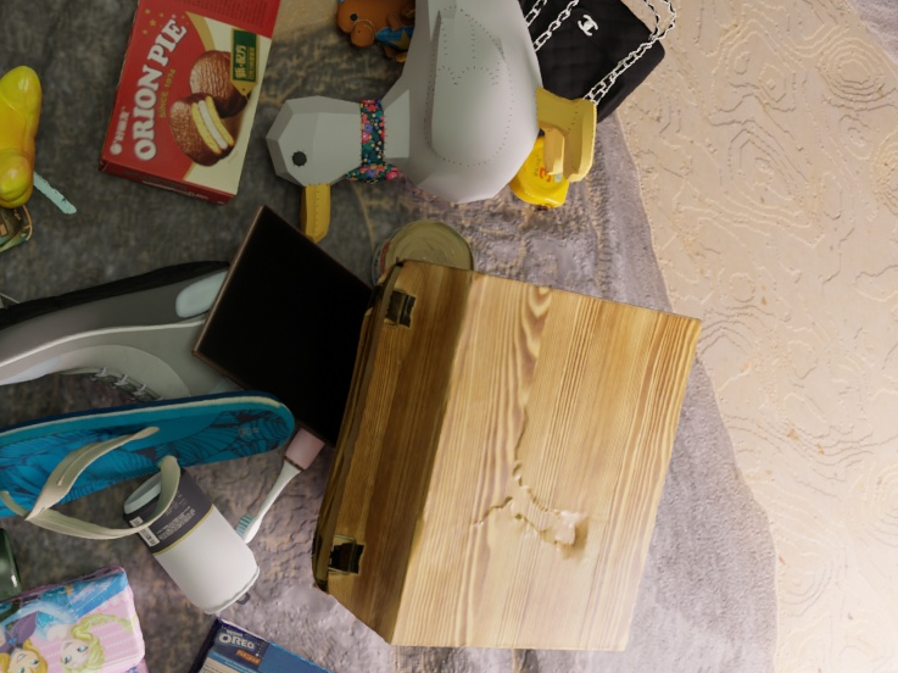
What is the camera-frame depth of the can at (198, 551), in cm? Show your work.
Edges: (146, 480), (243, 599)
Actual size parallel to the image plane ≈ 12.6 cm
Apparent size = sqrt((243 - 146)^2 + (599 - 480)^2) = 154 px
Focal length ≈ 1120 px
Depth = focal length * actual size / apparent size = 1120 * 12.6 / 154 = 91.6 cm
